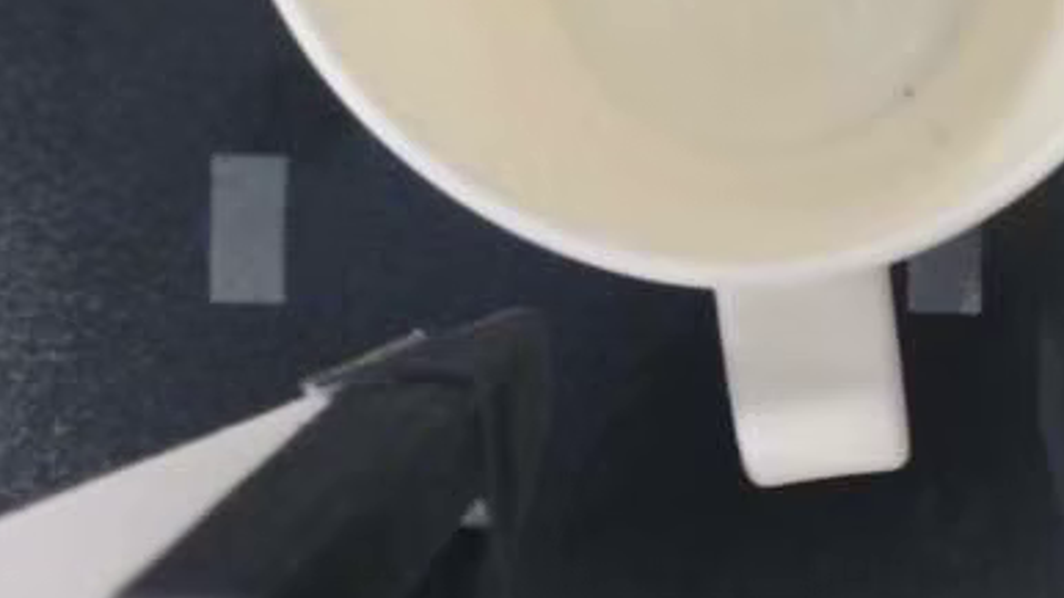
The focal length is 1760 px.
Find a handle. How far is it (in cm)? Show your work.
Position in the image: (811, 381)
Endpoints: (729, 389), (899, 367)
Span in pixels = √((899 - 729)² + (389 - 367)²) = 171 px
Real span ≈ 1.5 cm
Depth = focal length · real span / span in pixels = 1760 · 1.5 / 171 = 15.4 cm
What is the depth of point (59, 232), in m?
0.23
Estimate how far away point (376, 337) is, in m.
0.23
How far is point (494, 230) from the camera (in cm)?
22.6
